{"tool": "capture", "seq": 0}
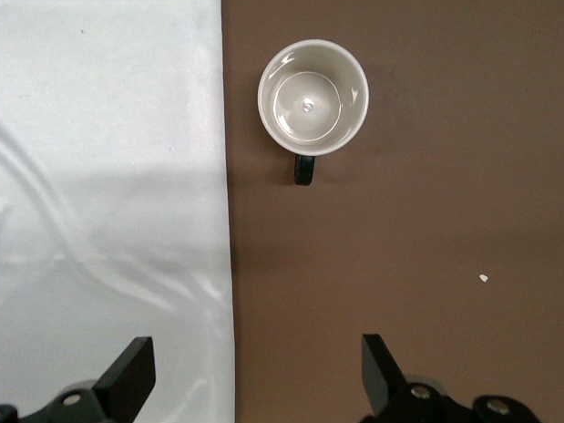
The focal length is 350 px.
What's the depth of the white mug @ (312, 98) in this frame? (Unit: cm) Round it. Relative to the camera, the white mug @ (312, 98) sits at a depth of 38 cm.
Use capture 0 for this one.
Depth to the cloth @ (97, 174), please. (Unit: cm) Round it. Relative to the camera, the cloth @ (97, 174) sits at a depth of 40 cm.
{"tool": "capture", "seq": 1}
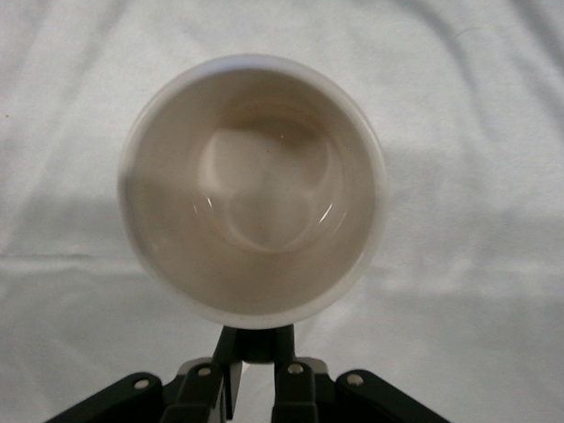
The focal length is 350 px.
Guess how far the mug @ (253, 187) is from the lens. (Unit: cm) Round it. The mug @ (253, 187) sits 19 cm from the camera.
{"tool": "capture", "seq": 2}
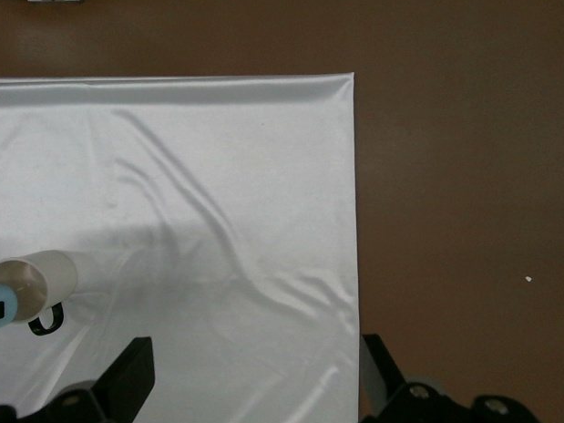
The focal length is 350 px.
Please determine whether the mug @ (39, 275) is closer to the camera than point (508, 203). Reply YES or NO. YES
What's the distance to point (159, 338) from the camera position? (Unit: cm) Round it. The z-distance from the camera to point (159, 338) is 59 cm.
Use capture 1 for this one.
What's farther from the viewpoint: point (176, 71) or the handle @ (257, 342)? Of point (176, 71) and the handle @ (257, 342), the one with the larger depth is point (176, 71).
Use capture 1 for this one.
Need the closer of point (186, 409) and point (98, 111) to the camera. Between point (186, 409) and point (98, 111), the lens is nearest to point (186, 409).
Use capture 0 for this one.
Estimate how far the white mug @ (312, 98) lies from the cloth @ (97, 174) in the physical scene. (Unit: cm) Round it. Measured in 3D, the distance from the cloth @ (97, 174) to the white mug @ (312, 98) is 26 cm.
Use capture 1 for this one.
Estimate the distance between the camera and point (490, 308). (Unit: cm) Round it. Looking through the camera, point (490, 308) is about 27 cm away.
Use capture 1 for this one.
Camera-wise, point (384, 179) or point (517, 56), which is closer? Comparing point (384, 179) and point (517, 56), the smaller distance from the camera belongs to point (384, 179).
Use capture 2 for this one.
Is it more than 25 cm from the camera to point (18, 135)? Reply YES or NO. YES
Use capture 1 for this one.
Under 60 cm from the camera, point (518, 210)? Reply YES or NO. YES
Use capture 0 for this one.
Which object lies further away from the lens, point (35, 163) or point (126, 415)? Between point (126, 415) and point (35, 163), the one that lies farther from the camera is point (35, 163).
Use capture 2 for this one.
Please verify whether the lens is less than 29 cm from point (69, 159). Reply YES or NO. NO
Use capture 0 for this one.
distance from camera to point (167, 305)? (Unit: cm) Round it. Judging by eye, point (167, 305) is 43 cm from the camera.
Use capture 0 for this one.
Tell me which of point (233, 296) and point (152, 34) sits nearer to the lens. Measured from the camera, the closer of point (233, 296) and point (152, 34) is point (152, 34).
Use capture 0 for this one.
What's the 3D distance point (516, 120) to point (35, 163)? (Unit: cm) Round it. The real-world distance between point (516, 120) and point (35, 163) is approximately 54 cm.
